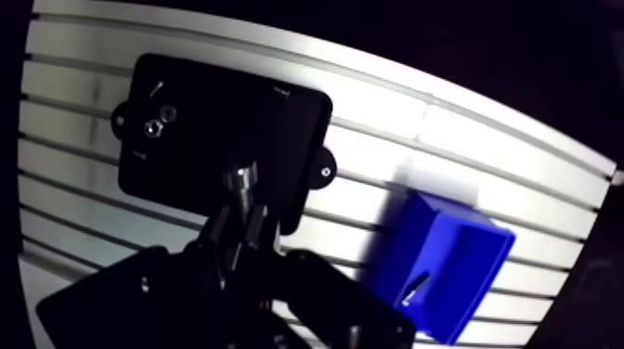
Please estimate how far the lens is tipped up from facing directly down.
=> 17 deg
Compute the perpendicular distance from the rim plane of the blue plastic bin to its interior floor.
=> 7.3cm
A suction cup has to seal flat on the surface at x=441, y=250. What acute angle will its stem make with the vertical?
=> 1 deg
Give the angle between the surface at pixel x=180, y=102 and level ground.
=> 2 deg
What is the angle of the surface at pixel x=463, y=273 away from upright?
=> 4 deg
